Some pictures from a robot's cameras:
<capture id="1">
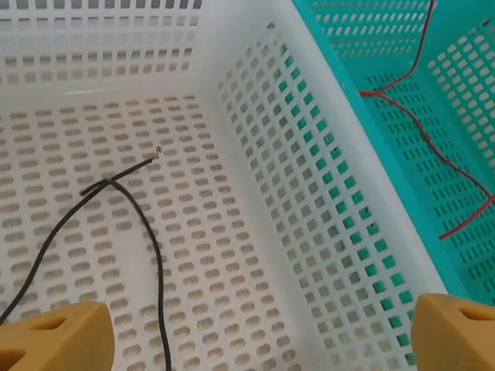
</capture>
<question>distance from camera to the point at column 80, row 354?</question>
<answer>8.3 centimeters</answer>
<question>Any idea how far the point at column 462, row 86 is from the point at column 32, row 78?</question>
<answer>41.4 centimeters</answer>
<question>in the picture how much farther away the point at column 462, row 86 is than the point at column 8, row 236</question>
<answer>19.6 centimeters</answer>
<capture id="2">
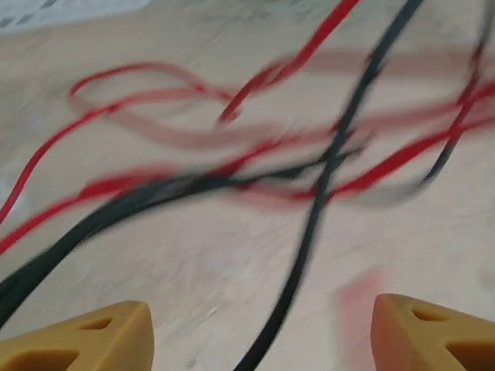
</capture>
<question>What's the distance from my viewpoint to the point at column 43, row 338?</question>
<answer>7.7 centimeters</answer>
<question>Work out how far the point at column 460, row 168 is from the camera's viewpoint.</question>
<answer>34.3 centimeters</answer>
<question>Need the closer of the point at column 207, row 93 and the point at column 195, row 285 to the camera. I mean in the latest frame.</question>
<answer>The point at column 195, row 285</answer>
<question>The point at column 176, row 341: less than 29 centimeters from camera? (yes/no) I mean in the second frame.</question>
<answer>Yes</answer>
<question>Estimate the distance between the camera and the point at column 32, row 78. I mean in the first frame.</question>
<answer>29.9 centimeters</answer>
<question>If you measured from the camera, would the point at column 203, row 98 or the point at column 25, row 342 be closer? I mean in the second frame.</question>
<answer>The point at column 25, row 342</answer>
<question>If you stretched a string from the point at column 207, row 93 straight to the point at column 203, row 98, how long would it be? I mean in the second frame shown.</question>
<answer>0.5 centimeters</answer>
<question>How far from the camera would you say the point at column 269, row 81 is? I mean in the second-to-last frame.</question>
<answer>31.3 centimeters</answer>
